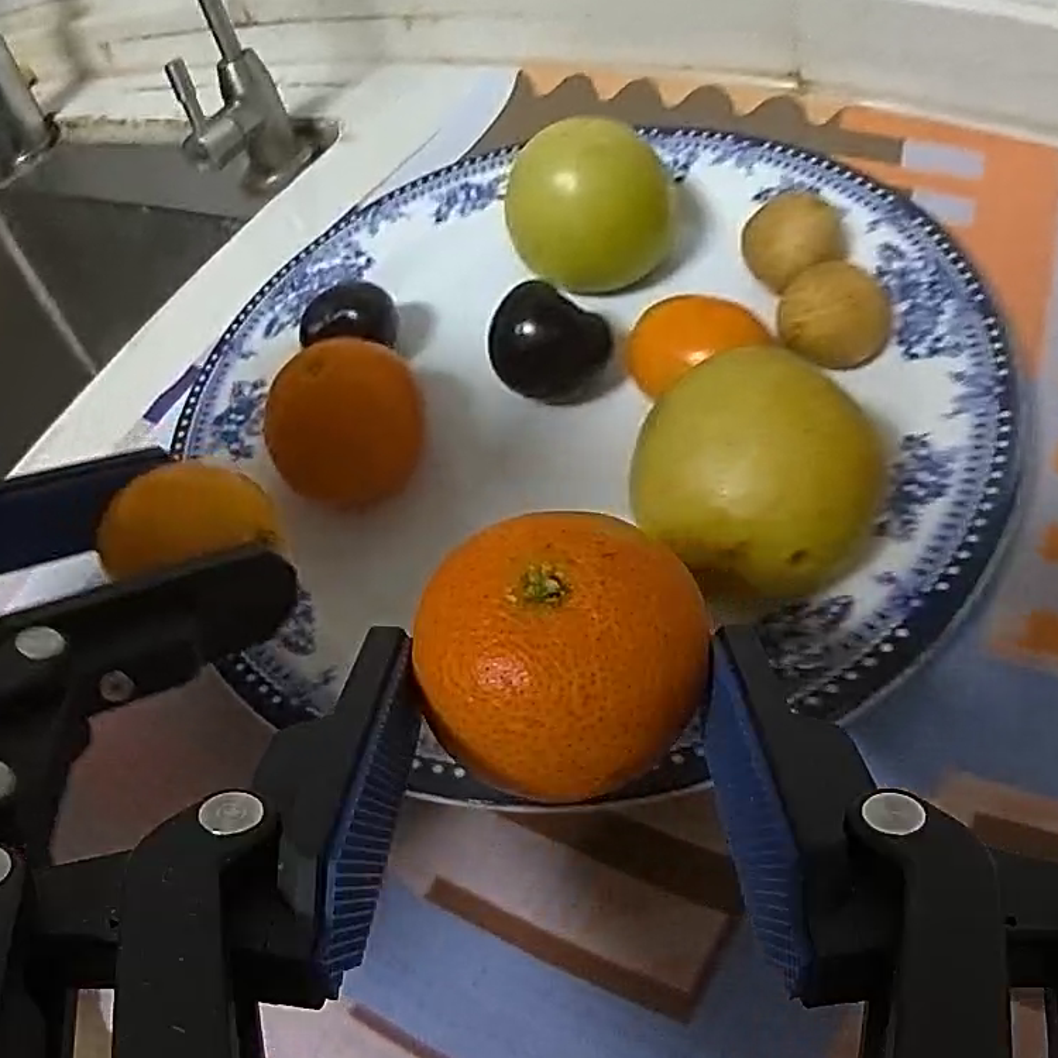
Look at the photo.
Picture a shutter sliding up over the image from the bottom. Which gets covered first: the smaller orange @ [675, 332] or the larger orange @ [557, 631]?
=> the larger orange
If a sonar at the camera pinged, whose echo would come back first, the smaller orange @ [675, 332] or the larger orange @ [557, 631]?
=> the larger orange
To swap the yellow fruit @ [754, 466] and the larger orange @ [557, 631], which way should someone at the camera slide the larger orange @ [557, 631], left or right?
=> right
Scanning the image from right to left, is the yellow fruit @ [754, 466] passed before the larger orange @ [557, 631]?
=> yes
